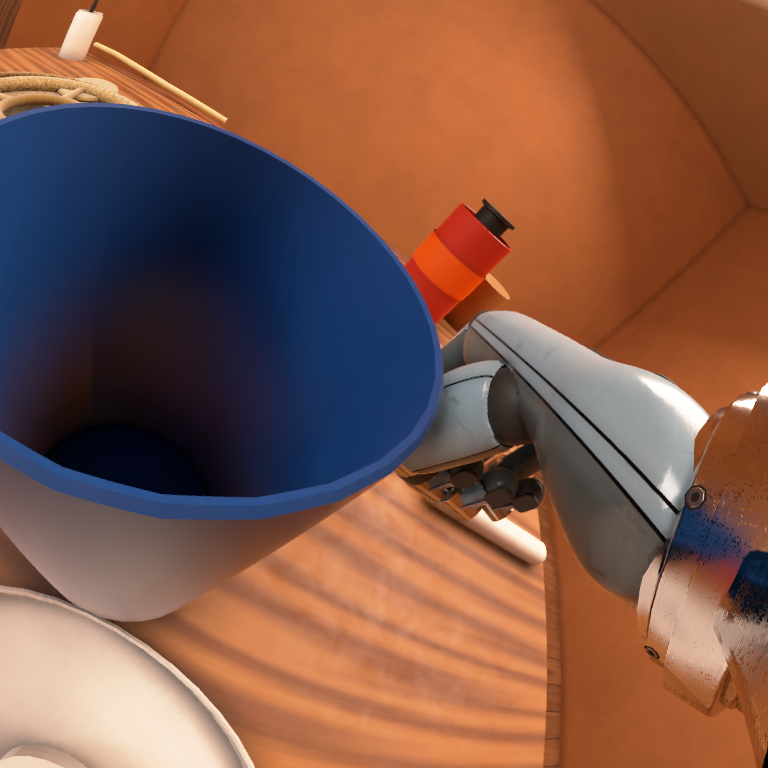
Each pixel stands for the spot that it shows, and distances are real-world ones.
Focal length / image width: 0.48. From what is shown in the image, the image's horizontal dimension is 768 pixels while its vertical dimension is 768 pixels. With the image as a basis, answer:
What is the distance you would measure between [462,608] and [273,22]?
327.6cm

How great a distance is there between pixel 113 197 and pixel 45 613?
0.232m

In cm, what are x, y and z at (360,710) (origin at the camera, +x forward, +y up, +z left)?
(21.0, -25.3, 1.8)

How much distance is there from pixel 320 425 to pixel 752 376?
228.1cm

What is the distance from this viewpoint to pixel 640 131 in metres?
1.706

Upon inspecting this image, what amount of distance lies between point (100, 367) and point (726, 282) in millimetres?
3002

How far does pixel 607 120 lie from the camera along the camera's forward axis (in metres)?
1.740

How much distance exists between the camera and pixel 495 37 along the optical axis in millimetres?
1591

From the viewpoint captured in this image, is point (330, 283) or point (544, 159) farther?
point (544, 159)

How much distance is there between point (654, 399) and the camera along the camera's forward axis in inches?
2.26

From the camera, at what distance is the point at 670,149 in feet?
5.577

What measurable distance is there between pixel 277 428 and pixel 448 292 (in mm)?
506

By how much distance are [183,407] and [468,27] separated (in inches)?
109.70

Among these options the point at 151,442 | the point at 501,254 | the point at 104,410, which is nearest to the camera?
the point at 104,410

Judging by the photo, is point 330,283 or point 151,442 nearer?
point 330,283

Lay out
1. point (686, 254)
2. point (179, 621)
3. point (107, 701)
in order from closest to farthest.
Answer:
point (107, 701) < point (179, 621) < point (686, 254)

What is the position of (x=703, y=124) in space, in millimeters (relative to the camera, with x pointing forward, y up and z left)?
(1468, 1846, -2273)

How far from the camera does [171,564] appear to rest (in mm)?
53

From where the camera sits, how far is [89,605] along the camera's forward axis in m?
0.111

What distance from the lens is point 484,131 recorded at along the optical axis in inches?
78.97

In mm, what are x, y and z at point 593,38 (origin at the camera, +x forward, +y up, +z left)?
(1411, 2290, -1389)

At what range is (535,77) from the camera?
67.05 inches

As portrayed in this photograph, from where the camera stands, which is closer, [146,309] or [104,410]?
[146,309]
